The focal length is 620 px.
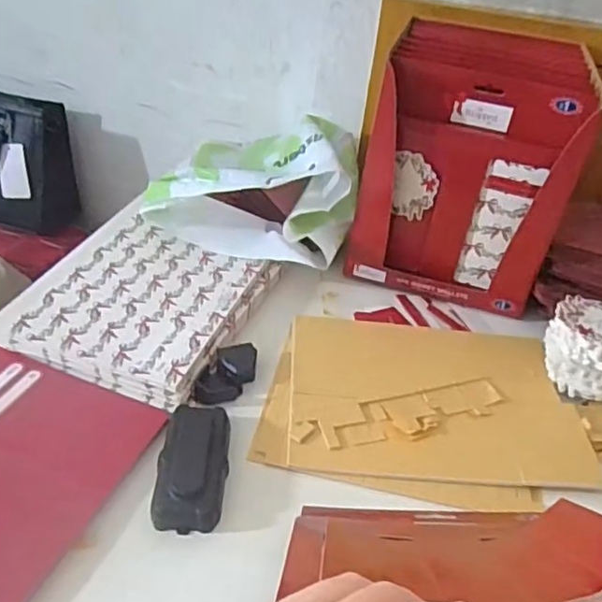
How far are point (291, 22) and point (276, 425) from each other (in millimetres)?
566

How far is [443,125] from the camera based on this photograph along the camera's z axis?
621mm

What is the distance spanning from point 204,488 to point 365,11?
24.99 inches

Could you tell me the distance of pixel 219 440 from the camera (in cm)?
49.2

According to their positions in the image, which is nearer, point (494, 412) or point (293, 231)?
point (494, 412)

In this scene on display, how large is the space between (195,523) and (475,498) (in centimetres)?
21.9

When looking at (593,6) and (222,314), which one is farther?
(593,6)

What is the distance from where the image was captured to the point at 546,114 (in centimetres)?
58.4

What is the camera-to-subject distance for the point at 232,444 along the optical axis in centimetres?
51.2

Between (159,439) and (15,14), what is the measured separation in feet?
2.478

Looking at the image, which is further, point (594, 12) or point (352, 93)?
point (352, 93)

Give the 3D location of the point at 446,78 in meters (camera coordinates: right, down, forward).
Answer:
(0.140, -0.215, 0.603)

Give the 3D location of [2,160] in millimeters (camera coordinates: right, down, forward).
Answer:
(-463, -218, 955)

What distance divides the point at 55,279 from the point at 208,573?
349 mm

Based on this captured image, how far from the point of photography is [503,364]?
2.001ft

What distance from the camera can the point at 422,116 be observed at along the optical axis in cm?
62.0

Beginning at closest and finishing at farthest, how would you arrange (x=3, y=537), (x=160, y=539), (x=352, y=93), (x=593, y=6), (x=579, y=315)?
(x=160, y=539) < (x=3, y=537) < (x=579, y=315) < (x=593, y=6) < (x=352, y=93)

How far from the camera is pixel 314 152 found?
2.326 feet

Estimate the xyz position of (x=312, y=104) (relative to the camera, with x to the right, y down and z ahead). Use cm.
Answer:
(1.6, -27.5, 86.9)

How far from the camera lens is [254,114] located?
0.913 metres

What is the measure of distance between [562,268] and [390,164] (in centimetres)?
21.1

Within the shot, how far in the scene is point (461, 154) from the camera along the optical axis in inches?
24.38

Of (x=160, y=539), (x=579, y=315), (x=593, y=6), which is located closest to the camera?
(x=160, y=539)
